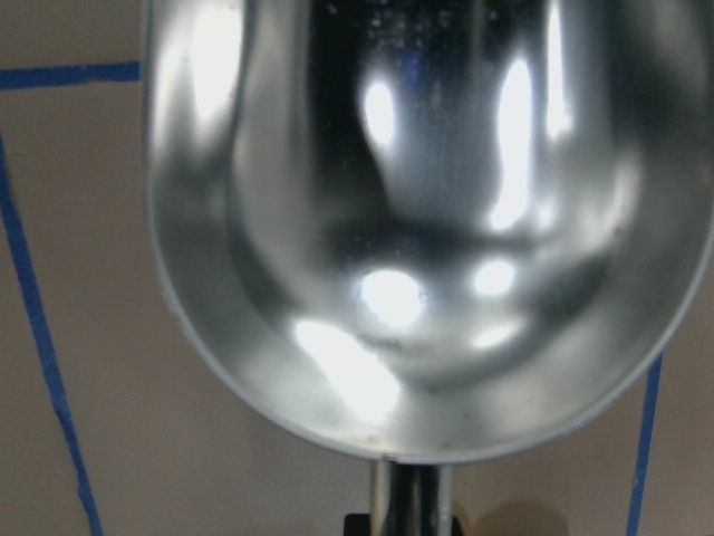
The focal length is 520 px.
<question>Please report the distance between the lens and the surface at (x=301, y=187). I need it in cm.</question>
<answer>Maybe 12.9 cm.</answer>
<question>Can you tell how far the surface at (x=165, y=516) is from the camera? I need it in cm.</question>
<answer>It's 35.3 cm away.</answer>
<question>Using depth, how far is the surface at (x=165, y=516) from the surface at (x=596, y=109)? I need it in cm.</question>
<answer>36.3 cm</answer>
